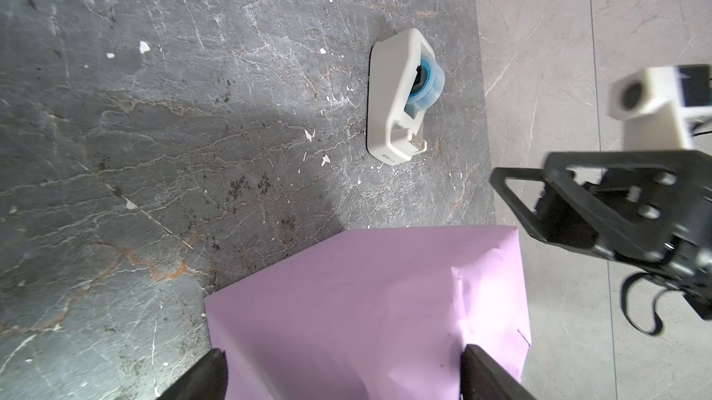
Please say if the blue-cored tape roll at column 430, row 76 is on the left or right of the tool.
Easy: right.

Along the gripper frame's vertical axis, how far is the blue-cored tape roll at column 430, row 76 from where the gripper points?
Shift 0.082 m up.

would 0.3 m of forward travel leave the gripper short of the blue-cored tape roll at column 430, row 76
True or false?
False

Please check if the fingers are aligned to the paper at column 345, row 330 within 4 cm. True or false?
True

